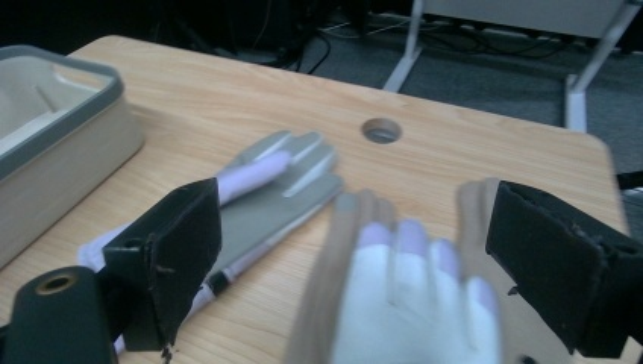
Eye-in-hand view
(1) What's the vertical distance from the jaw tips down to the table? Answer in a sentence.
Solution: To bring its tips level with the table, the hand must descend 6.9 inches.
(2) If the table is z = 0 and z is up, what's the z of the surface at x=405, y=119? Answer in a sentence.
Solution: Relative to the table, the height of the surface at x=405, y=119 is 0.0 inches.
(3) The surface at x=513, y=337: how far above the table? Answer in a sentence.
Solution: Relative to the table, the height of the surface at x=513, y=337 is 0.6 inches.
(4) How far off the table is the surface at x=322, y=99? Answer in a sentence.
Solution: Relative to the table, the height of the surface at x=322, y=99 is 0.0 inches.
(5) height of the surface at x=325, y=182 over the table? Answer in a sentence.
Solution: Measured up from the table, the surface at x=325, y=182 is at 0.6 inches.
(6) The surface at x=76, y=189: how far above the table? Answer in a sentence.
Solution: Measured up from the table, the surface at x=76, y=189 is at 0.7 inches.
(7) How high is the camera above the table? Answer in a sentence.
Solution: The camera is 10.4 inches above the table.
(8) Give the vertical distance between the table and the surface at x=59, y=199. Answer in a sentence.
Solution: Relative to the table, the height of the surface at x=59, y=199 is 0.9 inches.
